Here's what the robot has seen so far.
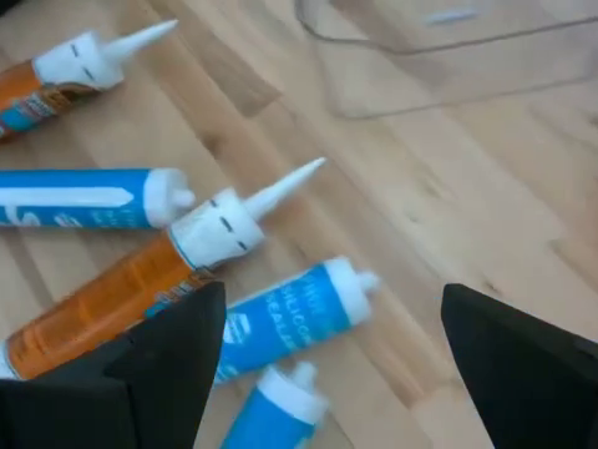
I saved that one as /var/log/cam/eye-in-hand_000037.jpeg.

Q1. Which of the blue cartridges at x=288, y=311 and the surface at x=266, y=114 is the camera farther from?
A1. surface at x=266, y=114

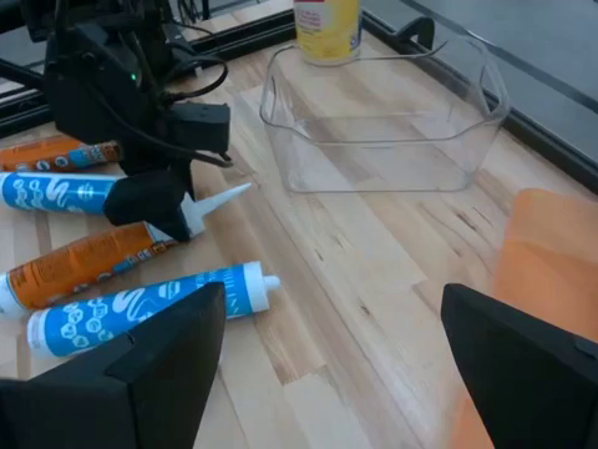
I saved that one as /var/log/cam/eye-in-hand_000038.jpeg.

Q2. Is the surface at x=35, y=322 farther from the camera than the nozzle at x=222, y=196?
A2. no

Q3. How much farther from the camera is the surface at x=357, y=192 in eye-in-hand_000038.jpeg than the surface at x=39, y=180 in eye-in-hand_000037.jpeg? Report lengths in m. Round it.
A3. 0.18

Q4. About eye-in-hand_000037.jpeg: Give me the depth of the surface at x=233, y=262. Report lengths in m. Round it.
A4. 0.32

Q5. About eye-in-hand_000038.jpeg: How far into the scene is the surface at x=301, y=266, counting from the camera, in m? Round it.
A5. 0.43

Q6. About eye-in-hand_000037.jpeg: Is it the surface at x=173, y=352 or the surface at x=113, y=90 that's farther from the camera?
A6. surface at x=113, y=90

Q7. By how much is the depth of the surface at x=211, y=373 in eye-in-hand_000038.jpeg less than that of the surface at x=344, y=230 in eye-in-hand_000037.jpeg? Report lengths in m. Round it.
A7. 0.23

